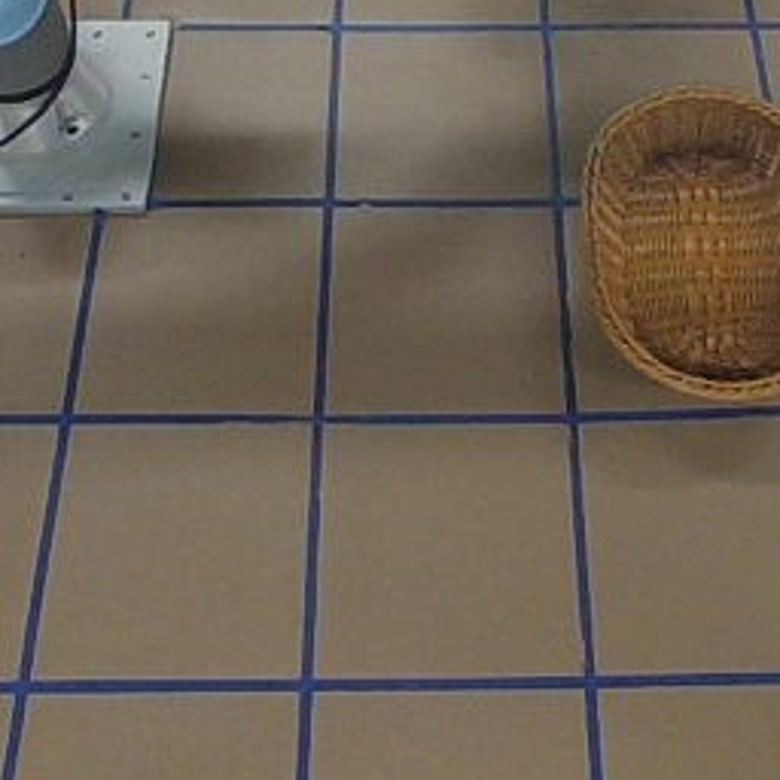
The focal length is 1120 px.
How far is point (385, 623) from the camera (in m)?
0.97
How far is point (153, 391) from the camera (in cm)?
107.9
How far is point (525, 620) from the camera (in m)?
0.97
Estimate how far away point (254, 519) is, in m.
1.02
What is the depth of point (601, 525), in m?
1.01
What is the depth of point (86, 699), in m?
0.94
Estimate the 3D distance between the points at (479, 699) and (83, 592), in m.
0.36
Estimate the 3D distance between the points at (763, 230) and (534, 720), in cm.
52.3
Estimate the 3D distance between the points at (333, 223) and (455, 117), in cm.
18.5
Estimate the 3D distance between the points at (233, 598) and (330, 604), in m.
0.09
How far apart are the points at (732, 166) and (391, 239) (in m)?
0.37
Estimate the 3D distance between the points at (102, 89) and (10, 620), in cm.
54.2
